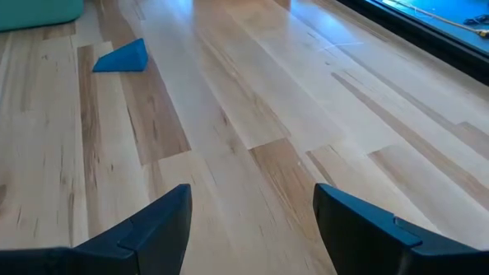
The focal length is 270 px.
Prompt: If I want the fingers aimed exactly at the blue block, how do I shift them without going forward?
Response: Lining the jaws up with the blue block requires a translation of 12.8 cm left and 4.6 cm up.

Prompt: How far away from the viewer does the blue block sit?
Response: The blue block lies at roughly 30.3 cm from the camera.

